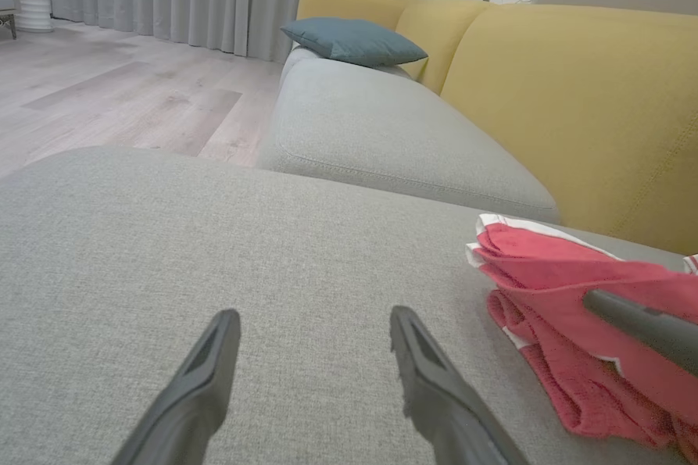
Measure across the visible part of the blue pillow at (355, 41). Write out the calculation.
Actual size ≈ 63.7 cm
Edge pixels: (285, 26), (426, 56)
Size in the image = √((426 − 285)² + (56 − 26)²) = 144 px
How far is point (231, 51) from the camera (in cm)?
327.2
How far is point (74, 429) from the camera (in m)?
0.173
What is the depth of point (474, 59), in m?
1.263
